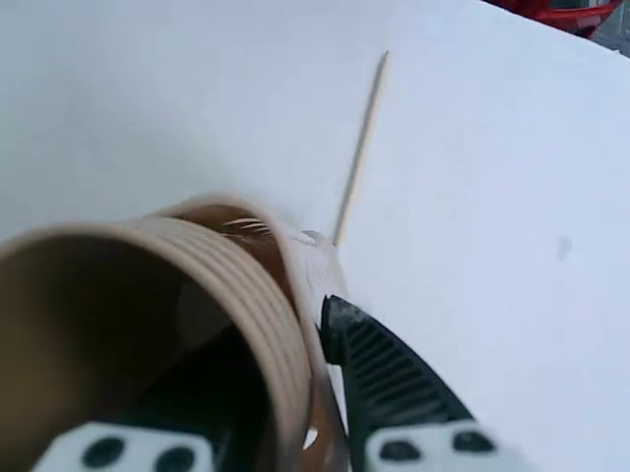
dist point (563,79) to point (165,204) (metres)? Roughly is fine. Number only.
0.28
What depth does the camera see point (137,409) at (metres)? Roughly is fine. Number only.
0.08
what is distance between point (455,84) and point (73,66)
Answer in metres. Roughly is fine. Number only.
0.24
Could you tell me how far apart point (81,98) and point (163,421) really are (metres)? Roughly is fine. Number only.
0.24
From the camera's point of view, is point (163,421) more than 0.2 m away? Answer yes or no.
No
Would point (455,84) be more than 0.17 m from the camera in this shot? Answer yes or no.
Yes
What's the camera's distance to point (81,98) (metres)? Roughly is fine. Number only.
0.26
